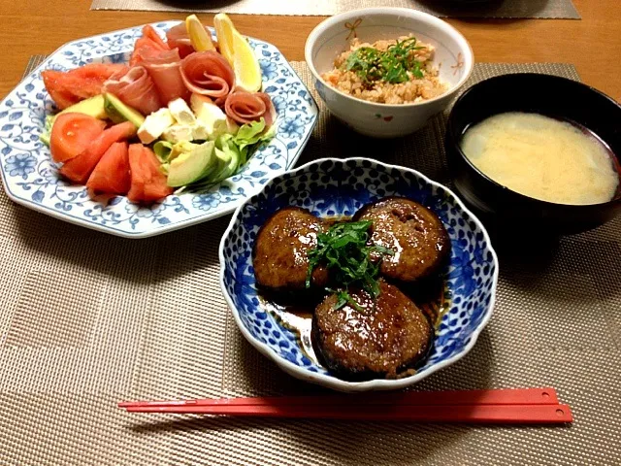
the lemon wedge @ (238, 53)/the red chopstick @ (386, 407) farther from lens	lemon wedge
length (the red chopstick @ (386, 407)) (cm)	23.0
